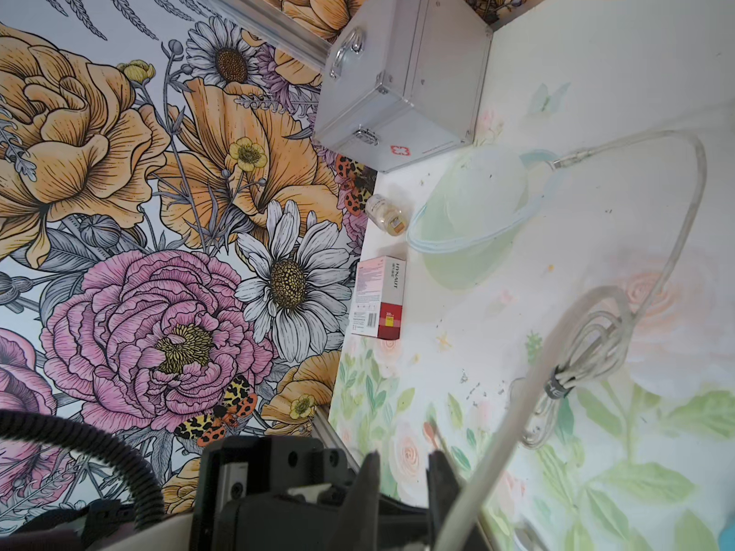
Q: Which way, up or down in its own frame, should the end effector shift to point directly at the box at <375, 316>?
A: down
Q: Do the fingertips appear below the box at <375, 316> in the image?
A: yes
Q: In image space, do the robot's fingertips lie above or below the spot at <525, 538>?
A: above
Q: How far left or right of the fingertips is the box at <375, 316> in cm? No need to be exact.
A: left by 5 cm
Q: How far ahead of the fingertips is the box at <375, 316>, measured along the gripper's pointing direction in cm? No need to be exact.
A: 38 cm
